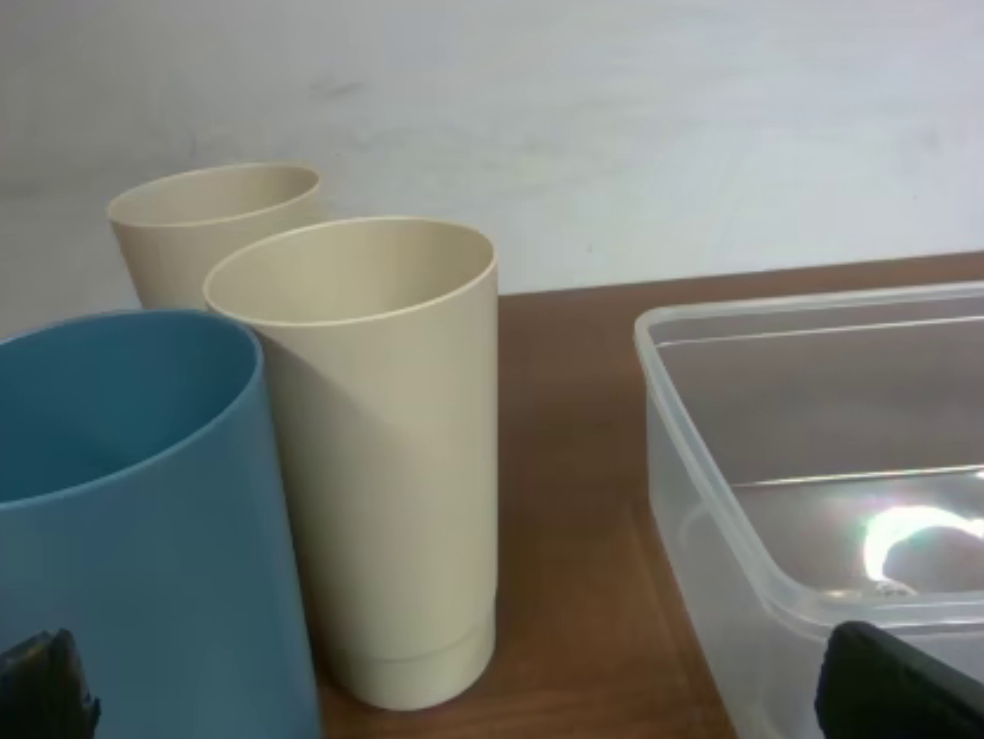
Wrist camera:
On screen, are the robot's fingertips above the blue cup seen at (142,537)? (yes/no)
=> No
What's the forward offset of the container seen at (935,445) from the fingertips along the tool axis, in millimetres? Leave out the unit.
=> 261
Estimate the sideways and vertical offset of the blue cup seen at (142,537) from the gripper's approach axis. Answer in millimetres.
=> left 70, then down 30
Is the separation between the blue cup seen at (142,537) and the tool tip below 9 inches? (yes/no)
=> Yes
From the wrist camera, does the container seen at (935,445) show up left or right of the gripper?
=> right
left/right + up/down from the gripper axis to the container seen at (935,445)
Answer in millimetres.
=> right 236, then down 117
